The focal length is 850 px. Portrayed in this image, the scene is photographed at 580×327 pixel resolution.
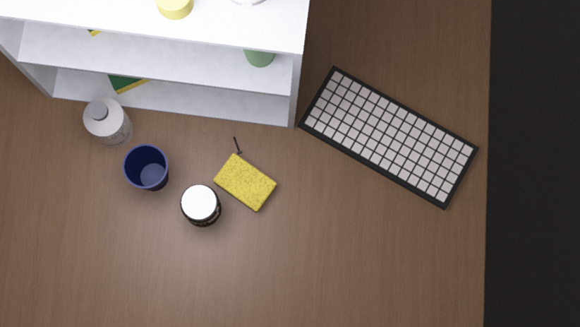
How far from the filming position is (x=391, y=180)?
1.506 m

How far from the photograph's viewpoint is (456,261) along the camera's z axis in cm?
148.8

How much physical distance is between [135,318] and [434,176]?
0.576 meters

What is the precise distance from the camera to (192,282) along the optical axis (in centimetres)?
147.1

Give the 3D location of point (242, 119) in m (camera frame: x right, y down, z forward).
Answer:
(-0.085, -0.078, 1.514)

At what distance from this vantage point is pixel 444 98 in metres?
1.541

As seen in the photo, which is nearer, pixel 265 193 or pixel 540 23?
pixel 265 193

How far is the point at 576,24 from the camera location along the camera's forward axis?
2457 mm

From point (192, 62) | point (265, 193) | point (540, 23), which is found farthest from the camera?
point (540, 23)

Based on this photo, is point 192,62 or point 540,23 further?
point 540,23

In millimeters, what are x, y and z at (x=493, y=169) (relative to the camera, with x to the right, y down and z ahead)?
(571, 18, 2374)

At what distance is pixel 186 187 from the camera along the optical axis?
1501 mm

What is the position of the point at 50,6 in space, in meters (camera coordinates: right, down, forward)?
(-0.308, -0.202, 1.096)

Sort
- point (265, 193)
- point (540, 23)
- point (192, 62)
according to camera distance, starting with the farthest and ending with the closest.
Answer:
point (540, 23) > point (265, 193) > point (192, 62)

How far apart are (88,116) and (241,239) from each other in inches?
13.18

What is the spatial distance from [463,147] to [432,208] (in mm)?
123

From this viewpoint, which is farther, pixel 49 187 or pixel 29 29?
pixel 49 187

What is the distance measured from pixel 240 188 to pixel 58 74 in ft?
1.275

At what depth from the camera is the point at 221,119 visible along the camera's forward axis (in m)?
1.518

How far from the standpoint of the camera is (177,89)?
1521 millimetres

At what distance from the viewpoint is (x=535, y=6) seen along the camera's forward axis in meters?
2.464

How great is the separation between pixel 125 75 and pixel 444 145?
0.573 metres

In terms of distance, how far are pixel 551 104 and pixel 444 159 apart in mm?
1037
